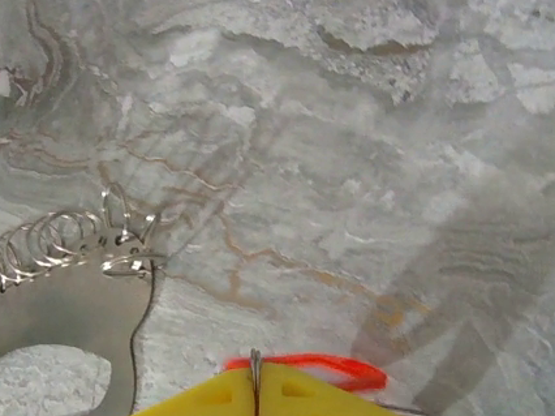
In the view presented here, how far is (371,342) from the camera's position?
0.450ft

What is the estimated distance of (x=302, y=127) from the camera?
0.541 feet

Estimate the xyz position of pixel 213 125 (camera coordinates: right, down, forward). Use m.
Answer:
(-0.023, -0.030, 0.183)

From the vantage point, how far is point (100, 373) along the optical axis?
0.587ft

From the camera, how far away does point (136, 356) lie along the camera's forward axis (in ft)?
0.57

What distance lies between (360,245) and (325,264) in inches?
0.46

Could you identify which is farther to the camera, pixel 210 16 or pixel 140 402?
pixel 210 16

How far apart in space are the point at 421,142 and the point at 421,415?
0.07 meters

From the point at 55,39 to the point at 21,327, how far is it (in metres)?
0.14

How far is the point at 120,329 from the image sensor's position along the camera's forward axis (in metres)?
0.18

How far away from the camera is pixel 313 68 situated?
0.17 metres

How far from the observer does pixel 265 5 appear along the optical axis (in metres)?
0.19

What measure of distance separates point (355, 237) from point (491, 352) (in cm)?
4.5

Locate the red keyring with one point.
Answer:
(308, 368)

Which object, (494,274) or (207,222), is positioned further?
(207,222)

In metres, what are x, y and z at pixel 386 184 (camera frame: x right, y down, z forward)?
(0.031, -0.007, 0.146)

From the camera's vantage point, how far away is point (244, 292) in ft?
0.52

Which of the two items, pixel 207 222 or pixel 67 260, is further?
pixel 67 260
